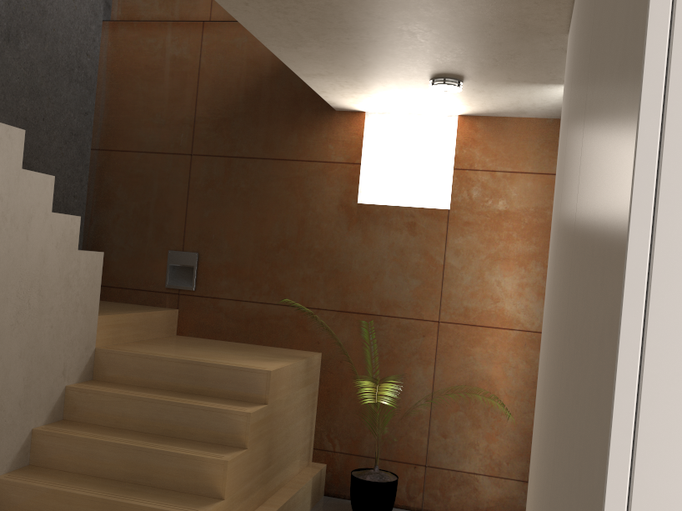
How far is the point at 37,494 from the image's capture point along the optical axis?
3346mm

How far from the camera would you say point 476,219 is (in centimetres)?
464

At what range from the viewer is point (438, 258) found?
4.69 m

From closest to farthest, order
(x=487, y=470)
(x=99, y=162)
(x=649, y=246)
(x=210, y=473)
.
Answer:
(x=649, y=246) < (x=210, y=473) < (x=487, y=470) < (x=99, y=162)

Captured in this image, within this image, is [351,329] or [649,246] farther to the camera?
[351,329]

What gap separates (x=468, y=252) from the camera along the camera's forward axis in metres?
4.65

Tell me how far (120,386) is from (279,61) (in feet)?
7.82

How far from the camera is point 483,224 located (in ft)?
15.2

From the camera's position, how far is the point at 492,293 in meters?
4.61

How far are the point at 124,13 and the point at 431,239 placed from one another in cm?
281

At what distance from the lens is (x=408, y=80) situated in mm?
3954

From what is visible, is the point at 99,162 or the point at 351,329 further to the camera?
the point at 99,162

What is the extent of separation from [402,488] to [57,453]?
2151 mm

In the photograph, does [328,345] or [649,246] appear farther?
[328,345]

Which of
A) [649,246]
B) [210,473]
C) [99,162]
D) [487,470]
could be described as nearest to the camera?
[649,246]

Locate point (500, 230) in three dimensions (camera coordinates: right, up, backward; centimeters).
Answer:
(99, 16, -461)

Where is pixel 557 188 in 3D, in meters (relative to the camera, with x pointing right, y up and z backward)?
(0.78, 0.24, -2.67)

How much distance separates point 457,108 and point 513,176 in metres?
0.54

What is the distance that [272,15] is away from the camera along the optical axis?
310 cm

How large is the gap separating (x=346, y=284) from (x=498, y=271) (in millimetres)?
973

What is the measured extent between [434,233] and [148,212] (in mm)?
2015

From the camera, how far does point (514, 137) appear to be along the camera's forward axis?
460cm

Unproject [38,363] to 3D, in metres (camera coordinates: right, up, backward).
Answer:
(-1.50, -0.54, -3.66)
